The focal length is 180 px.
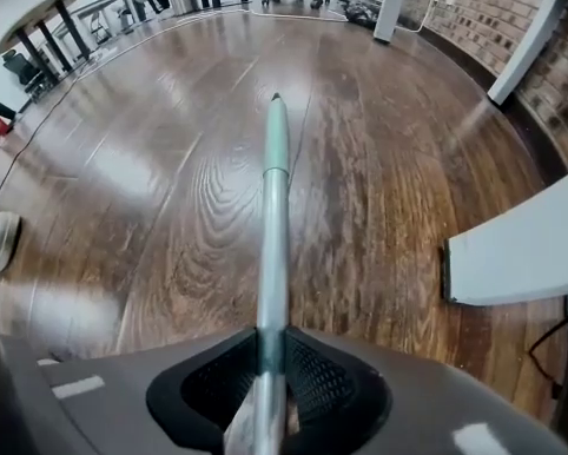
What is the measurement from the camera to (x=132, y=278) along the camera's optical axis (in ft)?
0.348

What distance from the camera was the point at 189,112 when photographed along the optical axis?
17.9cm

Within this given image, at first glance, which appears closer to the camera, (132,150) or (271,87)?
(132,150)

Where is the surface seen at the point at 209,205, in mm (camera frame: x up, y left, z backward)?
(18, 58, -131)

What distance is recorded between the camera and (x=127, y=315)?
3.75 inches

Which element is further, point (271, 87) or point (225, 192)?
point (271, 87)

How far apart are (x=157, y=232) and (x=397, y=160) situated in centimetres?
22.7

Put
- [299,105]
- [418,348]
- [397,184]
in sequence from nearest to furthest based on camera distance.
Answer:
[418,348] < [397,184] < [299,105]

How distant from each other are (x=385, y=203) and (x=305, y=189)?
6.7 cm

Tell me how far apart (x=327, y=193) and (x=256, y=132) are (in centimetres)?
9.3

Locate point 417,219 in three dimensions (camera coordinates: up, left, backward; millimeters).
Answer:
(8, -112, -133)

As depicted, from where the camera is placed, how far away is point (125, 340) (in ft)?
0.289

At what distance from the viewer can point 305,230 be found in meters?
0.125

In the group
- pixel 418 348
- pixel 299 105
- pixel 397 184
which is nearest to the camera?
pixel 418 348

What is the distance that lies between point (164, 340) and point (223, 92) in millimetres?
272

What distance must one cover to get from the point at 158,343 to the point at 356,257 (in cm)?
15.1

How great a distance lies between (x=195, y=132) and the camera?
0.165m

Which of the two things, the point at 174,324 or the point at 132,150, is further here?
the point at 132,150

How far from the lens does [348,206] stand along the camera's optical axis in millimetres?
134

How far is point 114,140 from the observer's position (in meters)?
0.168

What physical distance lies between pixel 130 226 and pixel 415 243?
9.32 inches

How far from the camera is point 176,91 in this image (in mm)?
203

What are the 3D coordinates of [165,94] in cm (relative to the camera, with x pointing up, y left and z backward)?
(20.5, 17.2, -20.2)
